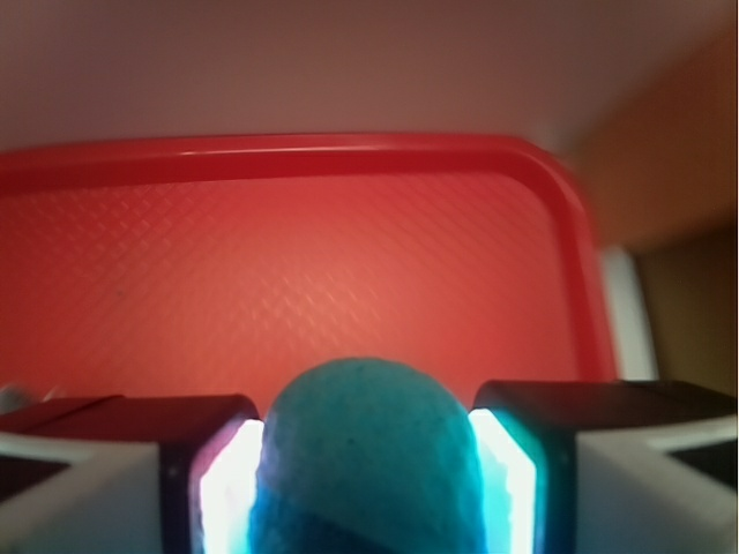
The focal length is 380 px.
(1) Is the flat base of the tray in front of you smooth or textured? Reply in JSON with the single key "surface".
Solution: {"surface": "textured"}
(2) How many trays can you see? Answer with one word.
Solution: One
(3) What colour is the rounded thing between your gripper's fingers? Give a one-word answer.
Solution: Teal
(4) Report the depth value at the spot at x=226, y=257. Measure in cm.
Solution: ~22.6 cm
